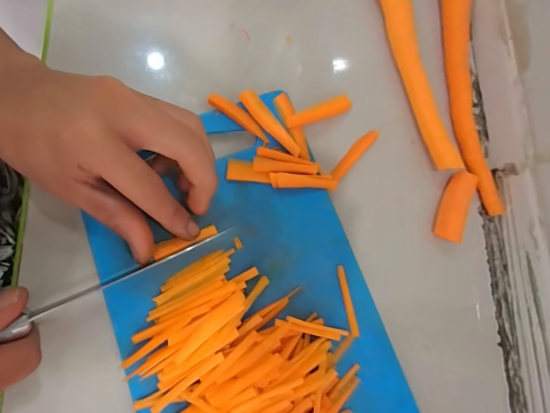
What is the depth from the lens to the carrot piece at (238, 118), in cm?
22.0
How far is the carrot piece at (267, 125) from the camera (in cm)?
21.9
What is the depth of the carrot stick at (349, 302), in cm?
20.2
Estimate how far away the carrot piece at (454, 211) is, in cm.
22.1
